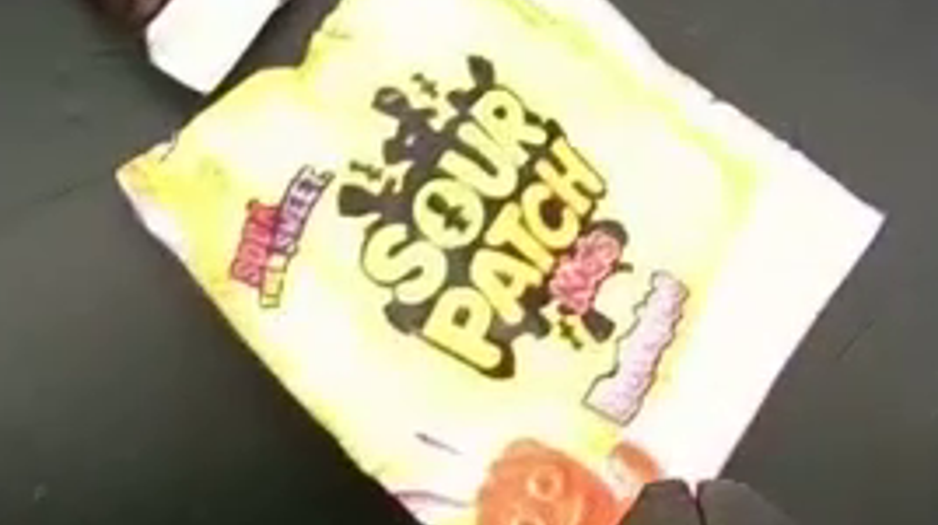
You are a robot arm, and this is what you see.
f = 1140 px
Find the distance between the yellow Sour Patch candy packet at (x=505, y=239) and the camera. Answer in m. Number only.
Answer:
0.148
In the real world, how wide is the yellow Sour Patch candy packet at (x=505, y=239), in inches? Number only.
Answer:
3.1
